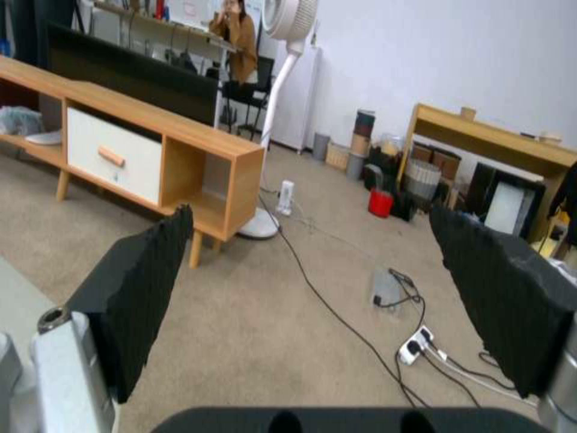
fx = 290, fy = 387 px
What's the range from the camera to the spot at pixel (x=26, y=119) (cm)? 136.0
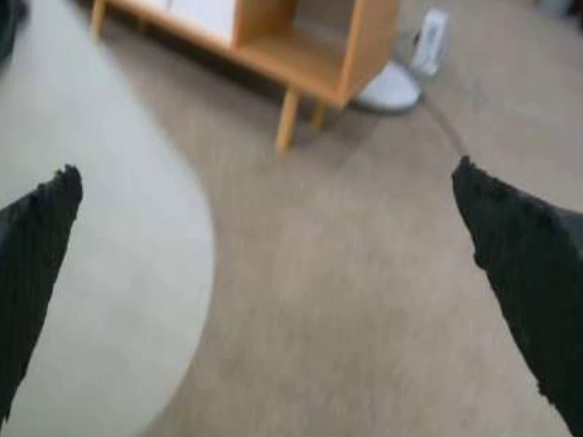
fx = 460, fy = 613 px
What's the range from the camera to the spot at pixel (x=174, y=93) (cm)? 125.4
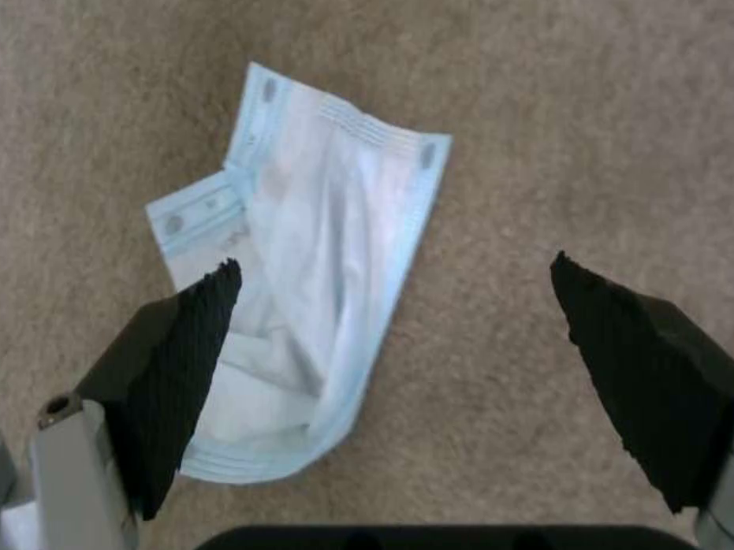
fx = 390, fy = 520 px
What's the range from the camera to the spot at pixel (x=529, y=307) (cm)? 13.7
